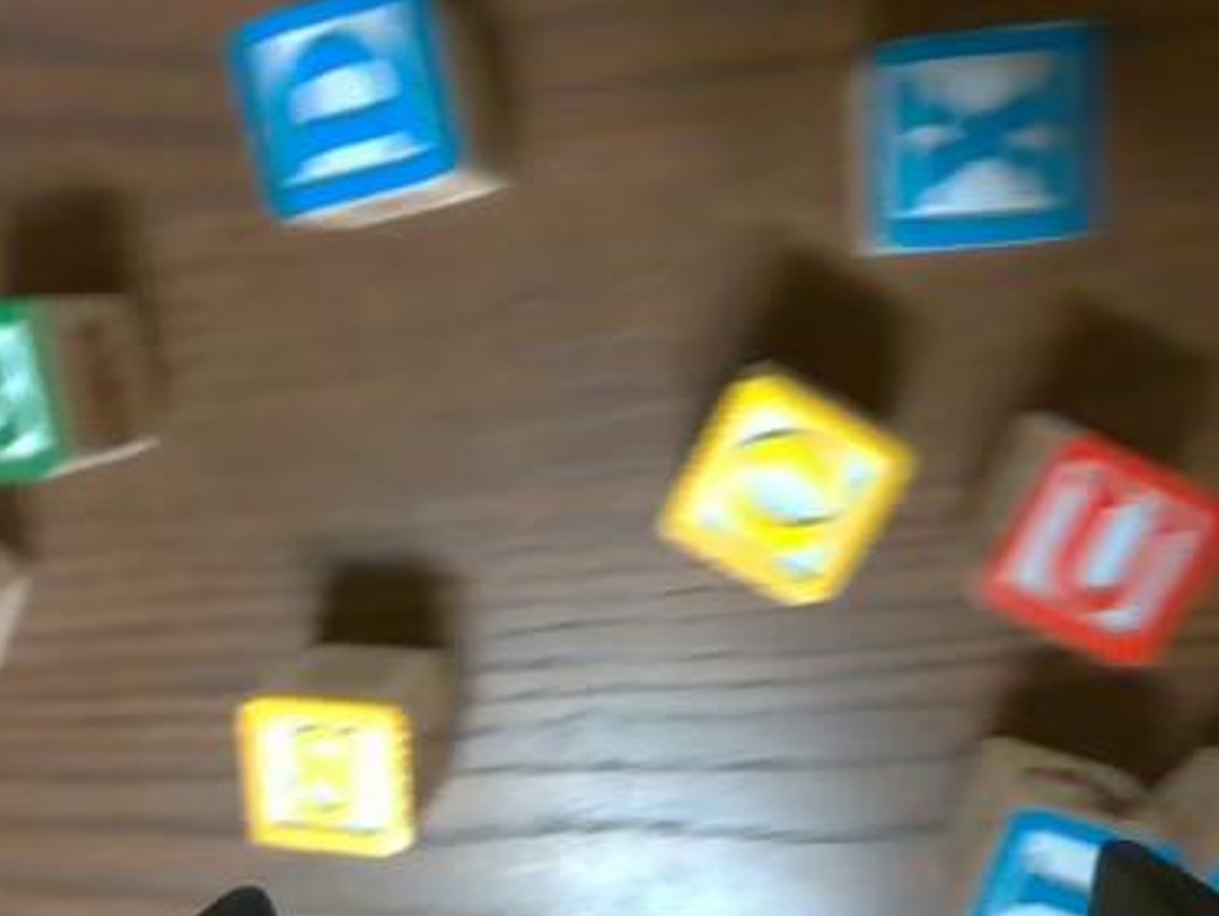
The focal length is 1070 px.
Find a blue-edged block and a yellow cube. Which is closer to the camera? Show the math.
Blue-edged block: pixel (976, 97), depth ≈ 15.5 cm
Yellow cube: pixel (347, 719), depth ≈ 19.4 cm
Comparison: 15.5 < 19.4
Closer: blue-edged block
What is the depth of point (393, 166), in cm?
16.7
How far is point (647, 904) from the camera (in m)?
0.23
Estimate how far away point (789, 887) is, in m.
0.23
